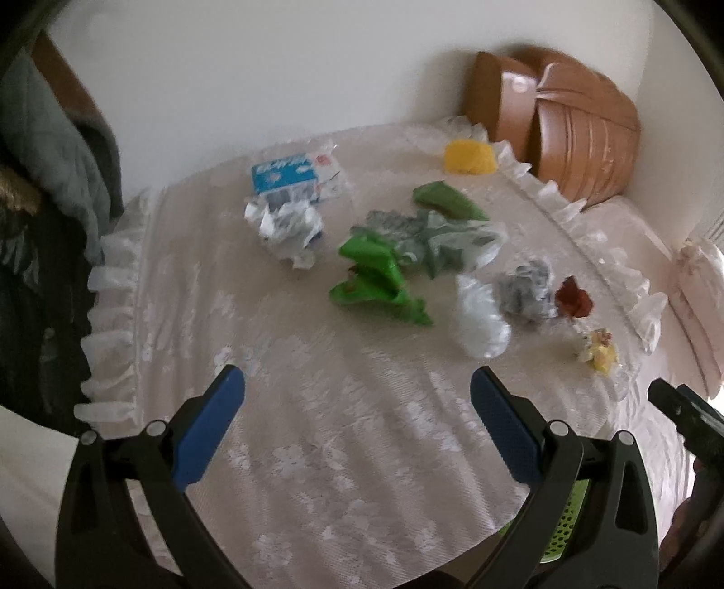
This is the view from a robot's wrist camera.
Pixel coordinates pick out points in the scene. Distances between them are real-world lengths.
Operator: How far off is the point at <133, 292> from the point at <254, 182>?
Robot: Looks like 8.0 inches.
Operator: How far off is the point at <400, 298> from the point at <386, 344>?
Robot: Looks like 1.8 inches.
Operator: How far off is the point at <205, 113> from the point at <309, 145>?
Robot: Looks like 7.5 inches.
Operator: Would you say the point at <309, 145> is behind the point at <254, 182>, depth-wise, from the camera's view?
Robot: yes
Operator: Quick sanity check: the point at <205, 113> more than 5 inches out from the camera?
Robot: yes
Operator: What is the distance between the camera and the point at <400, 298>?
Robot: 8.4 inches from the camera.
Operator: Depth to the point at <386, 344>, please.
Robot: Approximately 9.2 inches.
